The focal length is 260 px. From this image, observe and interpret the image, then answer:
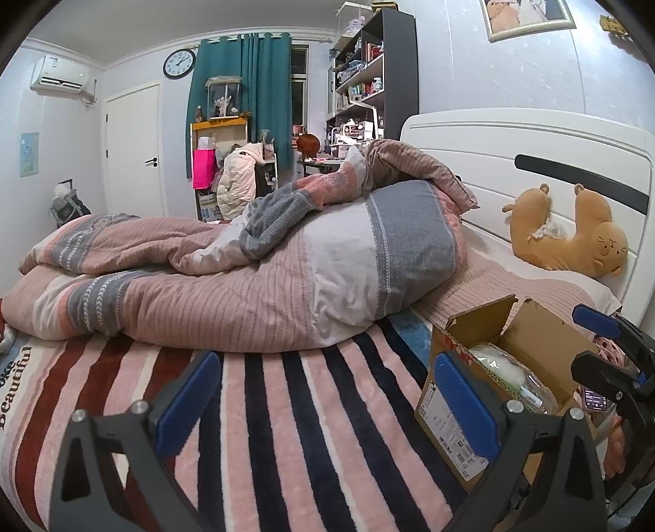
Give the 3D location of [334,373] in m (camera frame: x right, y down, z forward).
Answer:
(0.012, 0.176, 0.400)

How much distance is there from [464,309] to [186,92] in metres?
3.35

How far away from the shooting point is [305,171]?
2384 millimetres

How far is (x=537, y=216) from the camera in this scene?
0.58 metres

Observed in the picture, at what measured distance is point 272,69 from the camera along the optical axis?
2266 millimetres

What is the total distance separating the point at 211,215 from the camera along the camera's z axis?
2.59 metres

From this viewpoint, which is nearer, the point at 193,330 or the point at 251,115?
the point at 193,330

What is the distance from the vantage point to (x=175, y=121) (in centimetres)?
228.6

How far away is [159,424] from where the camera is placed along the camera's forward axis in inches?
2.21

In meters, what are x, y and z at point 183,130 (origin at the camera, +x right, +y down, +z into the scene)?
(-1.669, -1.601, 2.373)

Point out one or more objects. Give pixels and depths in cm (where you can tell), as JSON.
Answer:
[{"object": "headboard", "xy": [538, 145]}, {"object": "wall clock", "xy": [179, 64]}, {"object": "striped blanket", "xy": [286, 413], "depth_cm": 32.3}]

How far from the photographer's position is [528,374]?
0.22 meters

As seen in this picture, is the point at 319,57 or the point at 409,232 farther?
the point at 319,57

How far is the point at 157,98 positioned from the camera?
2.08m

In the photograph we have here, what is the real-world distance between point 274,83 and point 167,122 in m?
1.33

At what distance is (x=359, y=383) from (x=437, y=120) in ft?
4.27

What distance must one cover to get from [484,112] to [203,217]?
2.71 meters

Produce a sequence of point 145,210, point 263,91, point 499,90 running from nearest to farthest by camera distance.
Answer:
1. point 499,90
2. point 263,91
3. point 145,210
